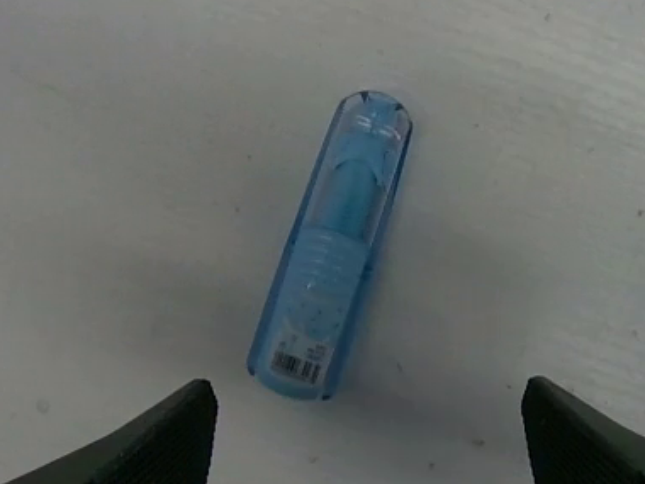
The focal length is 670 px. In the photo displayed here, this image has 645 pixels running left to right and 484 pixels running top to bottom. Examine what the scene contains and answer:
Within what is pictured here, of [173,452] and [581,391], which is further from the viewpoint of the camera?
[581,391]

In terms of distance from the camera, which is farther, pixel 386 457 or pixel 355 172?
pixel 386 457

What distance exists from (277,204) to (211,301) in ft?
0.113

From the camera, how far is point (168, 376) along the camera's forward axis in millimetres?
201

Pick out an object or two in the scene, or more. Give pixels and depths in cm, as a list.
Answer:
- table (26, 84): 19.1 cm
- stubby blue marker (333, 252): 17.4 cm

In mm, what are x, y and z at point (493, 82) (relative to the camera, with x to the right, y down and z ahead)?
(44, -41, 173)

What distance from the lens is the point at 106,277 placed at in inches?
7.79

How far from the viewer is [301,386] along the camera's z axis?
0.181 metres

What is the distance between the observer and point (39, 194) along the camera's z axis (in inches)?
7.72

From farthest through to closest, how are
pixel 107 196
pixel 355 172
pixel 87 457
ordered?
pixel 107 196
pixel 355 172
pixel 87 457

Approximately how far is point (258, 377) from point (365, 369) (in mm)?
31

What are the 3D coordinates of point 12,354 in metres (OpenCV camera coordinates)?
(-0.093, 0.034, 0.207)

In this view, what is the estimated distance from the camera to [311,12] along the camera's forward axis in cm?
17.6

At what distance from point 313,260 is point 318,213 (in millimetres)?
12

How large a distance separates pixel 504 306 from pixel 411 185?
42 mm

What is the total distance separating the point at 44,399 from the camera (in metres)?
0.208

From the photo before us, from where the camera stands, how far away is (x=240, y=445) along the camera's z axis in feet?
0.662

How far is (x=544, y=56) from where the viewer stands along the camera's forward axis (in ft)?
0.557
